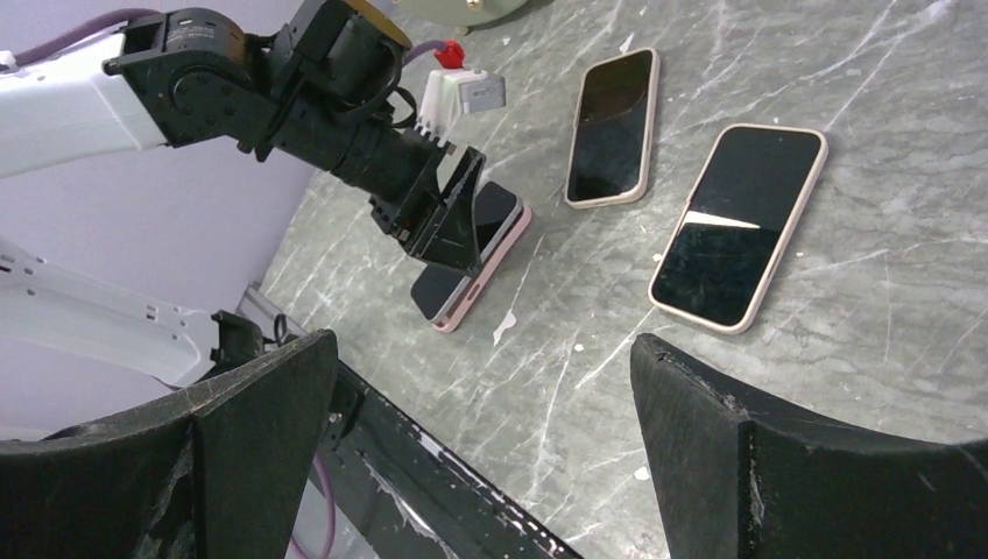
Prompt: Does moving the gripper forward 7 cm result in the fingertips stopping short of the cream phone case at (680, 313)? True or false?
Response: True

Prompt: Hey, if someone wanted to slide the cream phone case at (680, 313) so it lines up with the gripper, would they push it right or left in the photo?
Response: Left

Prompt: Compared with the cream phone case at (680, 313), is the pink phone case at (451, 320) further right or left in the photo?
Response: Left

